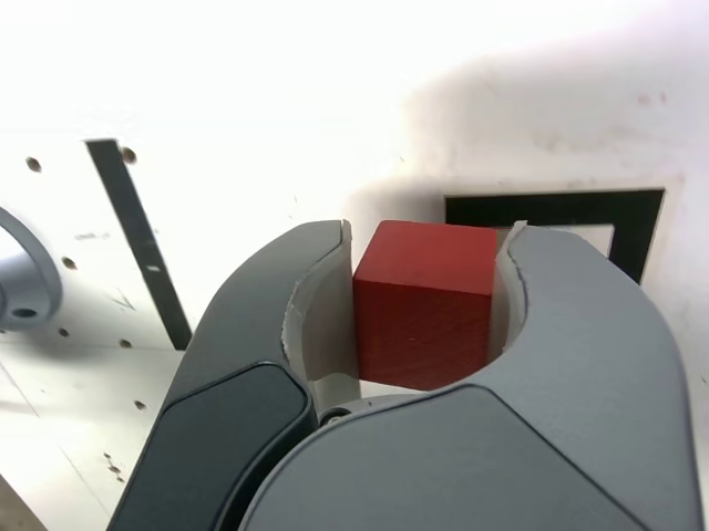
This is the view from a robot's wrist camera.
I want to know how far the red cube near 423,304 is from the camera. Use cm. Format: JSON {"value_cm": 11.4}
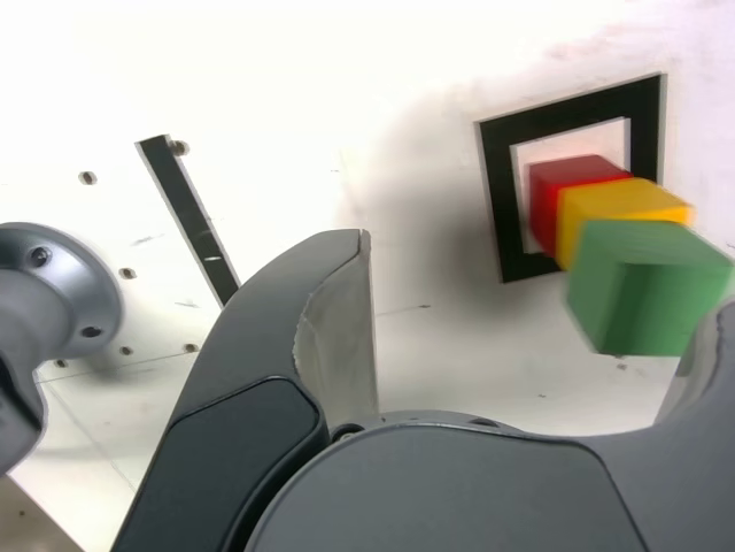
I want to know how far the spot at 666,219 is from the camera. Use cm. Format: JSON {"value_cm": 18.7}
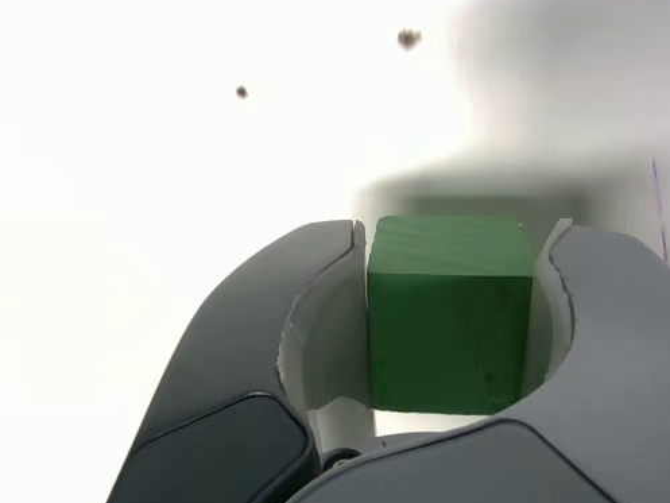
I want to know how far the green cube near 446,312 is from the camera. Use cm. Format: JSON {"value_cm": 11.2}
